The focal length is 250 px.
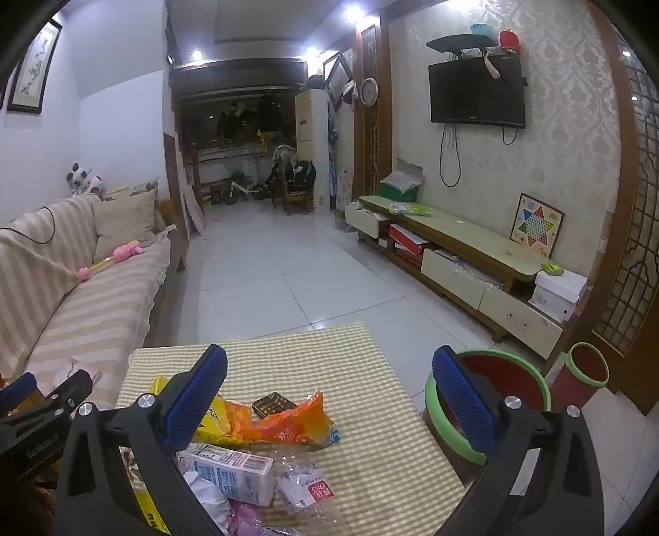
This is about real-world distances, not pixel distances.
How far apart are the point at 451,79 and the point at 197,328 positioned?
223.5 centimetres

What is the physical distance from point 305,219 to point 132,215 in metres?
2.01

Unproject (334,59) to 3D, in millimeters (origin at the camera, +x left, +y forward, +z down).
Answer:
(-67, 2457, -2896)

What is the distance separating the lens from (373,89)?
1907 millimetres

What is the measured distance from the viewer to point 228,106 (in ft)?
11.00

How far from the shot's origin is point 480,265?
1.13 meters

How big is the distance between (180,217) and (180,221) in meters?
0.03

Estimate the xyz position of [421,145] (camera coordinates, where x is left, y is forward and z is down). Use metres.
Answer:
(-0.740, 1.751, -1.053)

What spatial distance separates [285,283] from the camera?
165.8 centimetres

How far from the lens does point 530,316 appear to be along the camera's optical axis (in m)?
0.87

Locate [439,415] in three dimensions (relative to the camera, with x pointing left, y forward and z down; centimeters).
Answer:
(-16.0, 30.2, 20.1)

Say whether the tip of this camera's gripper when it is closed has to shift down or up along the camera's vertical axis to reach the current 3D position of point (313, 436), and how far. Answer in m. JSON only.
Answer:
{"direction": "down", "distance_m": 0.159}

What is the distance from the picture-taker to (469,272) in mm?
1196

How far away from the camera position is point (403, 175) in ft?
6.49

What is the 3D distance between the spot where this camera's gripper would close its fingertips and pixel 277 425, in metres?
0.18

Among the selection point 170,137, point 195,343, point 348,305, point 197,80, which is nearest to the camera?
point 195,343

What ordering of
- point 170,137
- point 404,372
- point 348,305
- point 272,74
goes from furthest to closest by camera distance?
point 272,74, point 170,137, point 348,305, point 404,372

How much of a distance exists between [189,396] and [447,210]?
6.399 feet

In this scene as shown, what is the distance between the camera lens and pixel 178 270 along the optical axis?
1.81 meters

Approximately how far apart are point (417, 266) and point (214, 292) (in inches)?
53.71

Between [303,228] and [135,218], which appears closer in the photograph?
[135,218]

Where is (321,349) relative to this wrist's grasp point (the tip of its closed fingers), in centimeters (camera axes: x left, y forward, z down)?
(1.7, 35.9, 10.8)

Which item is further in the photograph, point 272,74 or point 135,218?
point 272,74

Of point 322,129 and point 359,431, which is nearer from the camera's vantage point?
point 359,431

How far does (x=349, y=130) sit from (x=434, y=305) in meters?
2.30

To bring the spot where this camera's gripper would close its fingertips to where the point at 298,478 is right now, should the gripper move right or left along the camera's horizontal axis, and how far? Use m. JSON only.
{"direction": "left", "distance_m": 0.037}

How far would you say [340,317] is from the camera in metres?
1.33
